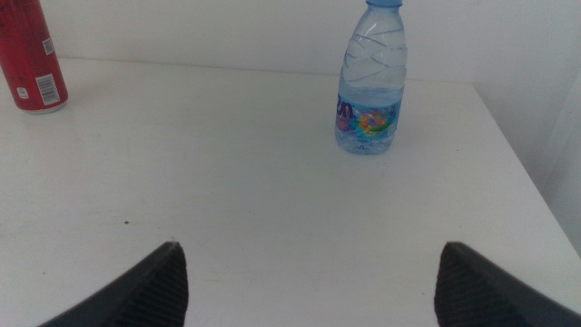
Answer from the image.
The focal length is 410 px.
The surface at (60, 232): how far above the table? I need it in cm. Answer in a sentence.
Its height is 0.0 cm.
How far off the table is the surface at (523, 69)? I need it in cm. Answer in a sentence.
Its height is 2.6 cm.
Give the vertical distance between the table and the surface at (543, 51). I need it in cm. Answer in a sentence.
Its height is 5.5 cm.
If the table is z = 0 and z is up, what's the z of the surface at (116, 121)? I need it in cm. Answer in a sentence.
It's 0.0 cm up.
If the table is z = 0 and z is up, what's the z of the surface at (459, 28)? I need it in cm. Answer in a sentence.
It's 7.8 cm up.
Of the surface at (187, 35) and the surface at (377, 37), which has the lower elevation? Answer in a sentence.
The surface at (187, 35) is lower.
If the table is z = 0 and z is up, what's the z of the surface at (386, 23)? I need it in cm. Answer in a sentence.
Its height is 13.9 cm.
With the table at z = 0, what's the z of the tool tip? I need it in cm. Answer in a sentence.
The tips are 15.7 cm up.
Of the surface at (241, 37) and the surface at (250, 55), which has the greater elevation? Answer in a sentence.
The surface at (241, 37) is higher.
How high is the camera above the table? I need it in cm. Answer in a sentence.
It's 25.1 cm up.
